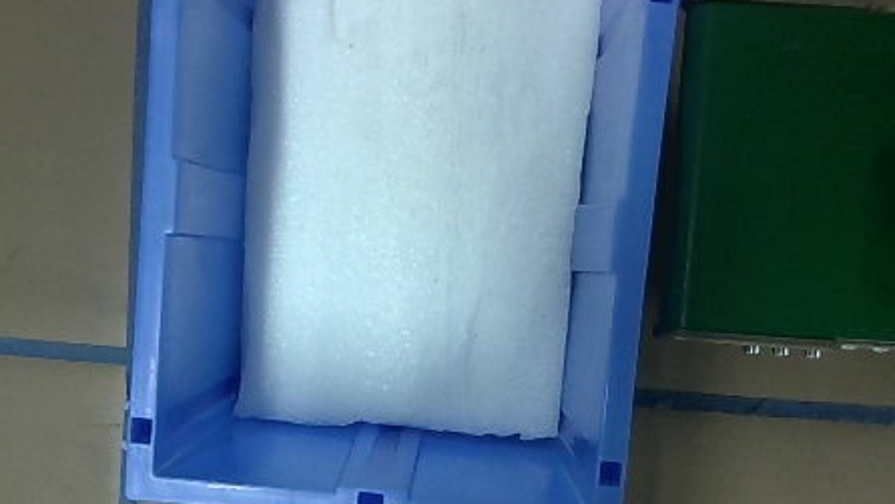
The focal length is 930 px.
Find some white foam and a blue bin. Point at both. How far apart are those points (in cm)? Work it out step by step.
White foam: at (424, 45), depth ≈ 46.5 cm
Blue bin: at (193, 452), depth ≈ 41.5 cm
Offset across the image ≈ 22.2 cm
Depth offset = 46.5 - 41.5 = 5.0 cm
Distance = √(offset across the image² + depth offset²) = √(22.2² + 5.0²) = 22.8 cm
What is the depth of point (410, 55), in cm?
46.6
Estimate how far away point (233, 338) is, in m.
0.482
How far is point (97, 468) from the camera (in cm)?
52.3
